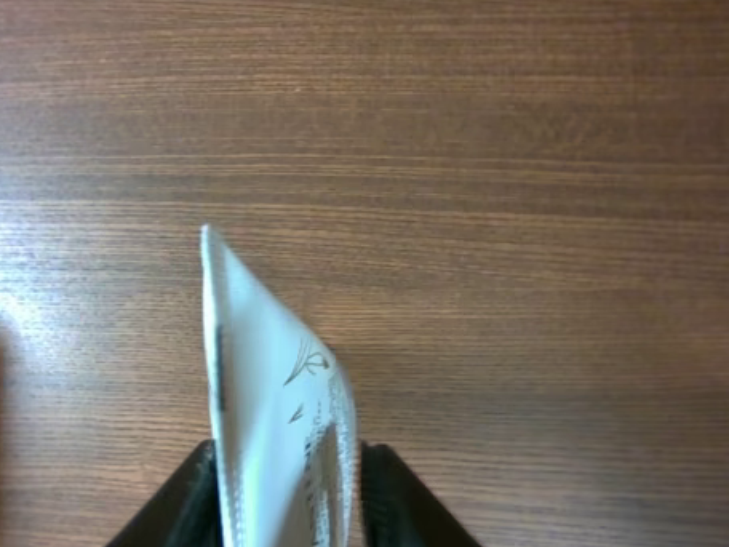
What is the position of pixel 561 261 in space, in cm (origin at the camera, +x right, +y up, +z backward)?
(9.7, 0.6, -27.1)

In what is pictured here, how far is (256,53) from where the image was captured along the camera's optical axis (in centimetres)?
27.5

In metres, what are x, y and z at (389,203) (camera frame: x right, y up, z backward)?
(0.012, 0.036, -0.270)

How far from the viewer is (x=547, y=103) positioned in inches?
11.00

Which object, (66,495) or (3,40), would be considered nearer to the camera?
(66,495)

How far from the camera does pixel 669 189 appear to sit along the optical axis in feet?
0.909

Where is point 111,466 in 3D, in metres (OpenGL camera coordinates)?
(-0.128, -0.098, -0.248)

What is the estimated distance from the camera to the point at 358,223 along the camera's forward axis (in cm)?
26.8

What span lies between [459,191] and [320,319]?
9.6 centimetres

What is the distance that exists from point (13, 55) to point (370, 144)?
207 millimetres

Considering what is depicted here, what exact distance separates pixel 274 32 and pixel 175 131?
76 mm

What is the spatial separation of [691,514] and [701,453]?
28mm

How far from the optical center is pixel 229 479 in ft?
0.254

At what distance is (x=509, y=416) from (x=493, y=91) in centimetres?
16.5

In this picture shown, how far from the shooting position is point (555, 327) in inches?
10.50

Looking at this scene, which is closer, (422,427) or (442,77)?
(422,427)

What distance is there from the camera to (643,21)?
0.287 metres

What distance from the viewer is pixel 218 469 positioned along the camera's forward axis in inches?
3.03

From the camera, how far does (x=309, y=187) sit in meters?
0.269

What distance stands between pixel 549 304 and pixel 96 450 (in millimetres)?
239
